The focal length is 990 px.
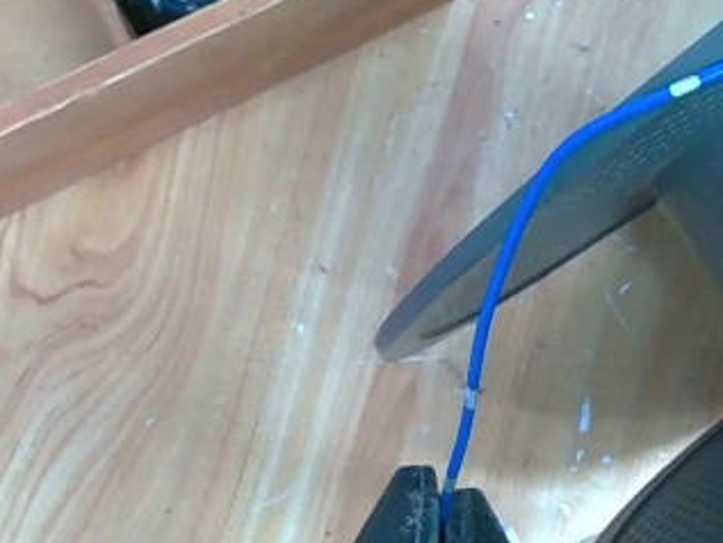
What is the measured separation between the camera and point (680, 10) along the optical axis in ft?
0.939

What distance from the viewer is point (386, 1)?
10.62 inches

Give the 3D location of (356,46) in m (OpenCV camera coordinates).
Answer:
(-0.001, -0.063, 0.290)

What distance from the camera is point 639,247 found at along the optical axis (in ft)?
0.909

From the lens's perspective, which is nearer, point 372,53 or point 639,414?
point 639,414

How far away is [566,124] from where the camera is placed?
28.4cm

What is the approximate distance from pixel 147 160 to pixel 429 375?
101 mm

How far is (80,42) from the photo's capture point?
0.958ft

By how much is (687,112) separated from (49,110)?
155 mm

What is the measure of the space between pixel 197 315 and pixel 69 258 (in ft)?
0.130

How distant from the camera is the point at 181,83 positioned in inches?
10.31

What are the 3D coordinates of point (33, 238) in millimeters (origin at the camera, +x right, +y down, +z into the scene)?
(-92, -8, 289)

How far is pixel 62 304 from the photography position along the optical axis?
0.285 m

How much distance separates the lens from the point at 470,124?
0.936 ft

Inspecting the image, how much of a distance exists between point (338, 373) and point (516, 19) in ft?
0.372

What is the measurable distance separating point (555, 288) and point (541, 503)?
0.061 meters

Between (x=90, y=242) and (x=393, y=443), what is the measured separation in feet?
0.336

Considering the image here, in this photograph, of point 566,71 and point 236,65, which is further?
point 566,71

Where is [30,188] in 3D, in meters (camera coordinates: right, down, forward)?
(-0.089, -0.022, 0.279)

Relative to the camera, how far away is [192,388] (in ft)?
0.917
